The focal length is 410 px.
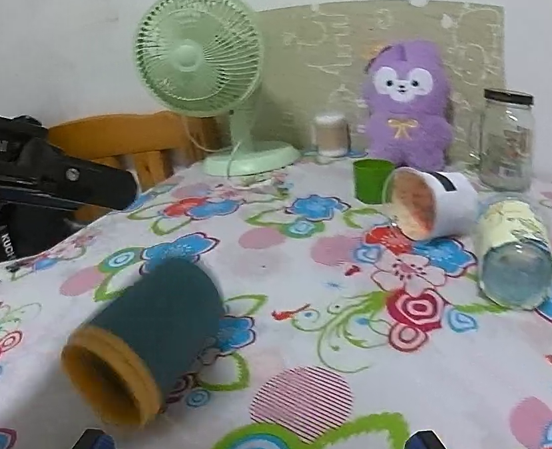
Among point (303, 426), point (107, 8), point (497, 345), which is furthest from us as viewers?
point (107, 8)

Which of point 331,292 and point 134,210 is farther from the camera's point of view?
point 134,210

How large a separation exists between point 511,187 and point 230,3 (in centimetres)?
47.1

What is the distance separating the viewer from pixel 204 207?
0.56 metres

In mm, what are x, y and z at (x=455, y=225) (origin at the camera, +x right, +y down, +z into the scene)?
(174, -6, 376)

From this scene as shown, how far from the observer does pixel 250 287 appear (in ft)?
1.15

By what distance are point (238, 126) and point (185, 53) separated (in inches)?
7.19

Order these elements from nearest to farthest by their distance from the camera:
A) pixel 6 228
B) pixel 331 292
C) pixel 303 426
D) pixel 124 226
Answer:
pixel 303 426 < pixel 331 292 < pixel 124 226 < pixel 6 228

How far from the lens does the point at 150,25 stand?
0.59 metres

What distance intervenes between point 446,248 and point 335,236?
11.5 cm

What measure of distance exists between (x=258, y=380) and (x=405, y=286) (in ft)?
0.50

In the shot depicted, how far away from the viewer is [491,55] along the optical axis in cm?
57.8

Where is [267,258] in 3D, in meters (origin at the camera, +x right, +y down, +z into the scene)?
(-0.008, 0.033, 0.395)

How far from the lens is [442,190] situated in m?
0.36

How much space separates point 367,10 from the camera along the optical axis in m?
0.64

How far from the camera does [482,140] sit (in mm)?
529

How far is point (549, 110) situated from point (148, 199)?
0.68m

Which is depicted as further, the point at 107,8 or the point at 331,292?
the point at 107,8

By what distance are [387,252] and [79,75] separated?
0.97 m

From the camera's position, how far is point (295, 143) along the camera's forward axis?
808mm

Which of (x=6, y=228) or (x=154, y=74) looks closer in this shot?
(x=154, y=74)

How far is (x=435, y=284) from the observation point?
0.32 m

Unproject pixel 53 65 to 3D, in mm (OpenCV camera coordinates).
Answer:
(-612, -495, 995)
